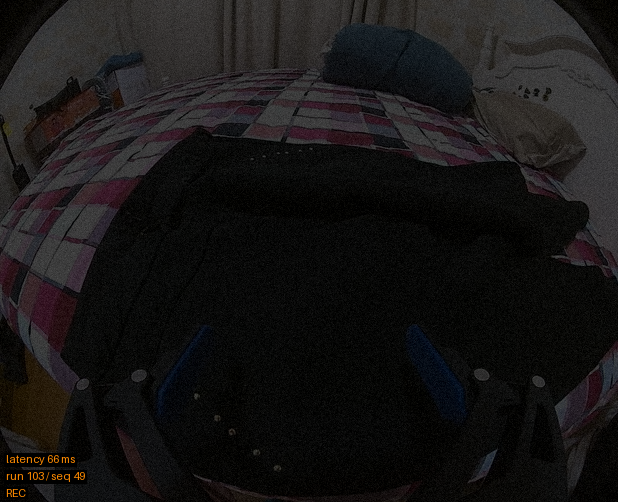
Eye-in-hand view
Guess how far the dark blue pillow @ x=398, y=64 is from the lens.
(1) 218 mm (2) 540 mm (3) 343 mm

2

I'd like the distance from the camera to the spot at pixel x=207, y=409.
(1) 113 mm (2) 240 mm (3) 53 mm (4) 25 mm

1

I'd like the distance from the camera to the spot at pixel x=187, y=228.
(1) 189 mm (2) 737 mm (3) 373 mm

1

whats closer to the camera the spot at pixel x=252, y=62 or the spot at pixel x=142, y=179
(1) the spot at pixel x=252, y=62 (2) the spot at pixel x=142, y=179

2

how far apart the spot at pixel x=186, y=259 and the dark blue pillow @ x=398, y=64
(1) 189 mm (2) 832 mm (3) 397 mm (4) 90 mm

2

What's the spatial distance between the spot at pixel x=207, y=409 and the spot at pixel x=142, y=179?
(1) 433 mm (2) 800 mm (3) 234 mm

3

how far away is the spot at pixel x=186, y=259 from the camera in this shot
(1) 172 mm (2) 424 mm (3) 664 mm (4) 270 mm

1

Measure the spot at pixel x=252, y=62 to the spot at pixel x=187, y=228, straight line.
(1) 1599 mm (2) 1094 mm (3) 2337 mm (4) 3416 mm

1

